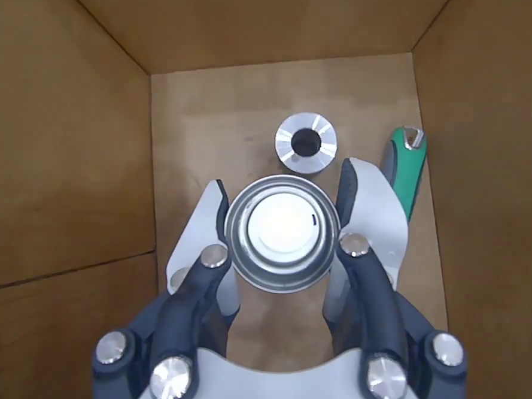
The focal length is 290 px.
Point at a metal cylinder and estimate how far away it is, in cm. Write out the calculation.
Pixel: (280, 229)
Endpoints: (282, 175), (282, 292)
Apparent span = 292 - 175 = 117 px
Actual span ≈ 4.1 cm
Depth = focal length · actual span / apparent span = 290 · 4.1 / 117 = 10.2 cm
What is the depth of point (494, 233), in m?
0.16
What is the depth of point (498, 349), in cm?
16.8
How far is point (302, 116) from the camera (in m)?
0.18
